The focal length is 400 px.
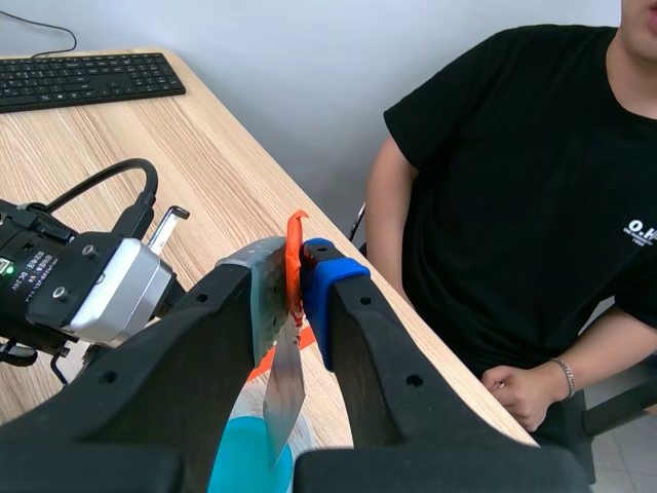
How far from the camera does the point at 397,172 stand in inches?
28.35

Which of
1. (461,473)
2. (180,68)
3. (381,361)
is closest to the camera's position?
(461,473)

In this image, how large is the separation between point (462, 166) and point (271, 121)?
0.45 m

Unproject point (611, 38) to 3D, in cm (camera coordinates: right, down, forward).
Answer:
(35.6, -26.5, 51.0)

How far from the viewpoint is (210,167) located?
601mm

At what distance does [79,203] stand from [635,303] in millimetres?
820

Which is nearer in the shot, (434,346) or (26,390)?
(26,390)

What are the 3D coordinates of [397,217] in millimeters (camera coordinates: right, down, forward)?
(113, -49, 726)

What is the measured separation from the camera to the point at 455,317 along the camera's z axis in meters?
0.66

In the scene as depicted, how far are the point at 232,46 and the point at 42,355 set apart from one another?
0.63 metres

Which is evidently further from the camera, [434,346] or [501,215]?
[501,215]

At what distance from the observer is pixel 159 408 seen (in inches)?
2.60

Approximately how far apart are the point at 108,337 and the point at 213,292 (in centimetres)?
12.6

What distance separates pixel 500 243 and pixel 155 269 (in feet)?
1.78

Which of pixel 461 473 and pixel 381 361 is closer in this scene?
pixel 461 473

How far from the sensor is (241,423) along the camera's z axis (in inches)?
14.01

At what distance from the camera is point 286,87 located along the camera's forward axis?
0.83 meters

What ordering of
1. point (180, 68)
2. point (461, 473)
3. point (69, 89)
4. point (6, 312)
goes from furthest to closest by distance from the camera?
point (180, 68) > point (69, 89) > point (6, 312) > point (461, 473)

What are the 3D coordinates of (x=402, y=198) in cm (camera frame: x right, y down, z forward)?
(12.3, -8.3, 73.0)

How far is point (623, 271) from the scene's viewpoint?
1.885 feet

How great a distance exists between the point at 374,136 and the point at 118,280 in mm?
787

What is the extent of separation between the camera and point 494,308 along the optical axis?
2.113 ft

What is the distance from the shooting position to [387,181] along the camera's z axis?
0.72m
